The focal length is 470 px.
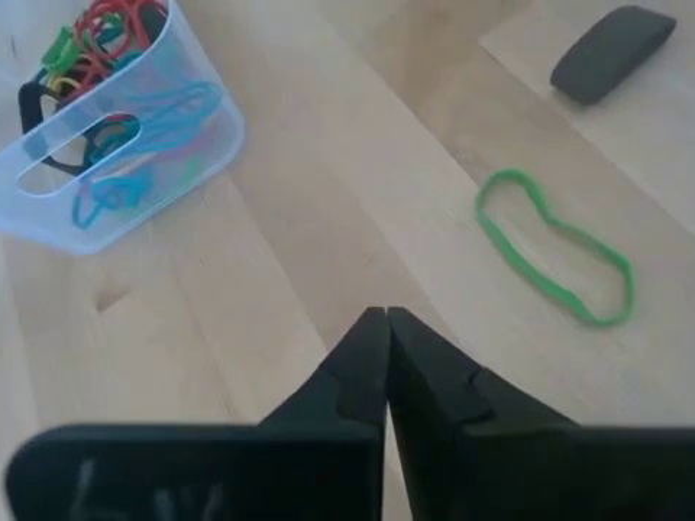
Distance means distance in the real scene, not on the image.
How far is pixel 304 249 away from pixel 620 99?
15.2 centimetres

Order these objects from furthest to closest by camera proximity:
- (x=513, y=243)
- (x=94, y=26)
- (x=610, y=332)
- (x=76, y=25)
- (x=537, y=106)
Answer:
(x=76, y=25) > (x=94, y=26) > (x=537, y=106) > (x=513, y=243) > (x=610, y=332)

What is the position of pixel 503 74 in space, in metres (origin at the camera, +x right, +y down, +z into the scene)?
(0.074, -0.088, 0.223)

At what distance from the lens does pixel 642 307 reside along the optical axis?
17.1 cm

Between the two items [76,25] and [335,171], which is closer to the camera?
[335,171]

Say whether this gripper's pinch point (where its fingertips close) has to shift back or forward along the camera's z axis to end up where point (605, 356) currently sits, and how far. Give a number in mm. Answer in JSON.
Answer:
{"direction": "forward", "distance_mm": 59}

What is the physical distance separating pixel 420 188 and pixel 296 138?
74 millimetres

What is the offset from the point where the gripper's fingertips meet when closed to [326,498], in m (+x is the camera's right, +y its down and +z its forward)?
(-0.009, -0.001, -0.075)

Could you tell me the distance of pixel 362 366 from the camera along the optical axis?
0.247 ft

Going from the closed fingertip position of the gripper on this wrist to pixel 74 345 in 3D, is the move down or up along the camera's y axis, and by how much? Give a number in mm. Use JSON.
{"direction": "down", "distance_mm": 25}

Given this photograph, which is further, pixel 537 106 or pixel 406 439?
pixel 537 106

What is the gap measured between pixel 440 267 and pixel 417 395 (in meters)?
0.12

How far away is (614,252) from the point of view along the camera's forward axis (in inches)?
7.09

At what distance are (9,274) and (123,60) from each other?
0.14 m

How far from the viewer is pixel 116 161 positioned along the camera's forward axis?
211 mm

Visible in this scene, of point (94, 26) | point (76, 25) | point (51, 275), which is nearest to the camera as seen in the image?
point (51, 275)

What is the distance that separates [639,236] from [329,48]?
0.596 ft

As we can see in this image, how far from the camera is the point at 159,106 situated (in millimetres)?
197

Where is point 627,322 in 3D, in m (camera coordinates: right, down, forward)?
(0.101, 0.022, 0.170)

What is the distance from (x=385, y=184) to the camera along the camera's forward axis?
0.22 meters

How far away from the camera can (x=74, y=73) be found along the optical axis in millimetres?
270

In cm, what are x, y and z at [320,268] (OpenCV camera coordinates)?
(-1.2, 0.4, 21.1)

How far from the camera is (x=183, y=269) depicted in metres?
0.23

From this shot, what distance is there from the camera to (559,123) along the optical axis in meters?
0.21

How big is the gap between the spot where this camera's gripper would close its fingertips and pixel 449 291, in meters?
0.09

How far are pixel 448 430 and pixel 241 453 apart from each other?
0.04m

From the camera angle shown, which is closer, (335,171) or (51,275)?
(335,171)
